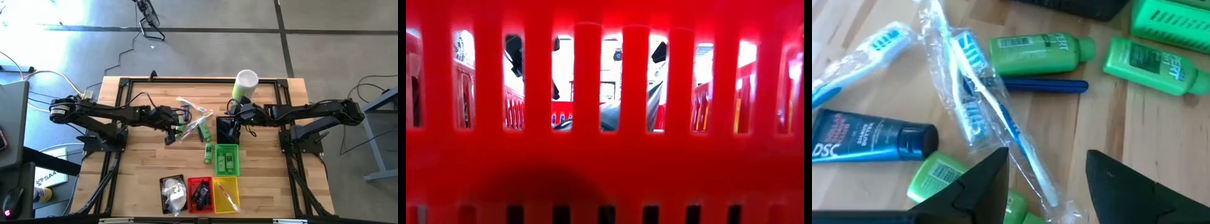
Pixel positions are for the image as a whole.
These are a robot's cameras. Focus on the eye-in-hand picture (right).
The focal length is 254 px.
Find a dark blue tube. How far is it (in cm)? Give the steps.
Pixel: (867, 137)
Edges: (867, 115), (868, 162)
Span in the image = √((868 − 867)² + (162 − 115)²) = 47 px
Physical span ≈ 3.7 cm
Depth = focal length × physical span / span in the image = 254 × 3.7 / 47 = 20.0 cm
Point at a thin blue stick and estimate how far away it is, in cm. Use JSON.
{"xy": [1039, 86], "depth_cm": 22.6}
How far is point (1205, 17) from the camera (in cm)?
22.0
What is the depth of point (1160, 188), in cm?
7.1
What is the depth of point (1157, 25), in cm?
24.4
